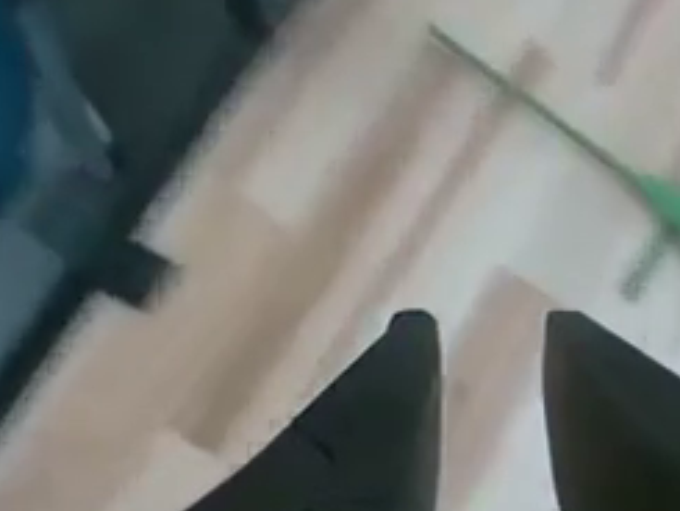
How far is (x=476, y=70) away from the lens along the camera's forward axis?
16.41 inches

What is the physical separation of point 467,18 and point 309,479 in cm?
38.1

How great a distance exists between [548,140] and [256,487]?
368mm

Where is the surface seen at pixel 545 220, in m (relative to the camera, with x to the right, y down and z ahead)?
(0.094, -0.016, 0.408)

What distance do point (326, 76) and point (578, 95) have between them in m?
0.119

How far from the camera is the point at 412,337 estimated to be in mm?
98

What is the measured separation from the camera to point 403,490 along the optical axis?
0.219ft

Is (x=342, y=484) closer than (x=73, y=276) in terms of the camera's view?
Yes

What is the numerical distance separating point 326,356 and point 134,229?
0.334 ft

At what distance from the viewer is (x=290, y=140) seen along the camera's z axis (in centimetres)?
41.2

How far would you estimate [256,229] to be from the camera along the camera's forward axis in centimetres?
40.8

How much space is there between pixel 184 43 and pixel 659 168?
0.235 meters

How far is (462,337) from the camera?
402 mm

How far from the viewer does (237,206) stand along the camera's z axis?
409 millimetres

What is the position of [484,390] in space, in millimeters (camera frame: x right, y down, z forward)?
(64, 59, 399)

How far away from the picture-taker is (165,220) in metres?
0.408

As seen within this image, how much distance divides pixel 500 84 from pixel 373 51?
6.2 centimetres

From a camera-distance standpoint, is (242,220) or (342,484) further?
(242,220)

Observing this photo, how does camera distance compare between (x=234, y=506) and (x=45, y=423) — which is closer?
(x=234, y=506)

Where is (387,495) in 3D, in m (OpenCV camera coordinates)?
(0.003, 0.017, 0.065)

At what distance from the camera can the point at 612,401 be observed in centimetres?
8.0
